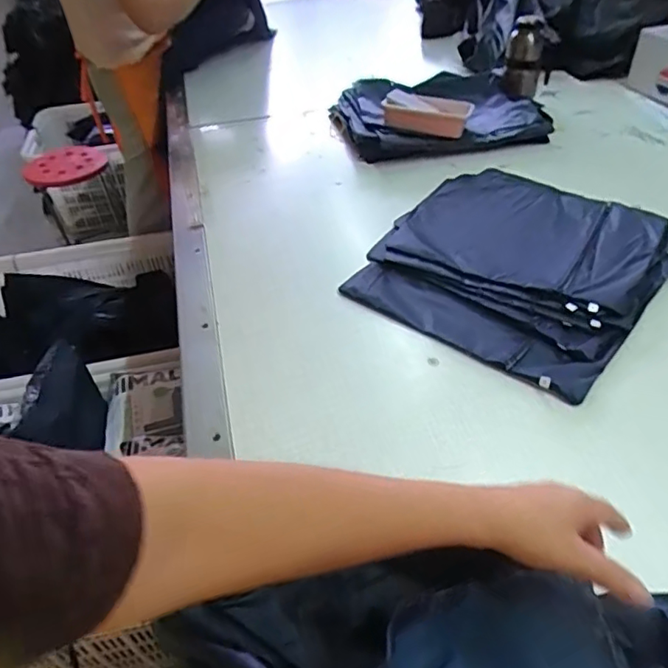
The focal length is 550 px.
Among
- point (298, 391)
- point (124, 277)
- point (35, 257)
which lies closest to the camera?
point (298, 391)

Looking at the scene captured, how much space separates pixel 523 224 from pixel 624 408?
0.38 metres

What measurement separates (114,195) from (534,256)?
5.923 feet

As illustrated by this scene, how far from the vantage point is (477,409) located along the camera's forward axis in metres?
0.61

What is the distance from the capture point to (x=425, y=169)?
1.03 metres

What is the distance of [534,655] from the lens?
0.39 m

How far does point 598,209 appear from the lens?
869 mm

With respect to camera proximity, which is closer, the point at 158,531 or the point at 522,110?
the point at 158,531

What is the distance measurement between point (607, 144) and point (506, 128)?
0.658 feet

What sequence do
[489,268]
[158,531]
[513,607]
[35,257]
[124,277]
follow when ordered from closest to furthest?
1. [158,531]
2. [513,607]
3. [489,268]
4. [35,257]
5. [124,277]

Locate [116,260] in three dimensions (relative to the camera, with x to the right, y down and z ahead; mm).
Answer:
(-655, -221, 1652)

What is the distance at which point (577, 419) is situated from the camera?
1.937ft

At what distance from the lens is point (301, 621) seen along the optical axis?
436 mm

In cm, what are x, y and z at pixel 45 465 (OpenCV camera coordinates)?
(-12.5, 5.7, 23.8)

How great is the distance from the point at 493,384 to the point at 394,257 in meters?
0.27

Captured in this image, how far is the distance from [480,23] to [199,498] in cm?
172.9

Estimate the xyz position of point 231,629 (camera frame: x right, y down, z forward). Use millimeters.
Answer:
(-81, 233, 433)

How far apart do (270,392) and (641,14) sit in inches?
52.17

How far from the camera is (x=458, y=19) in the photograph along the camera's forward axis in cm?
183.6

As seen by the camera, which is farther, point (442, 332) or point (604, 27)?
point (604, 27)

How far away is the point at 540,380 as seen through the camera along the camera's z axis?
0.61 metres

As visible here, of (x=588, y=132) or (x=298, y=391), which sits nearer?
(x=298, y=391)

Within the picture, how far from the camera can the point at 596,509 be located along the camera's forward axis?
0.41 metres
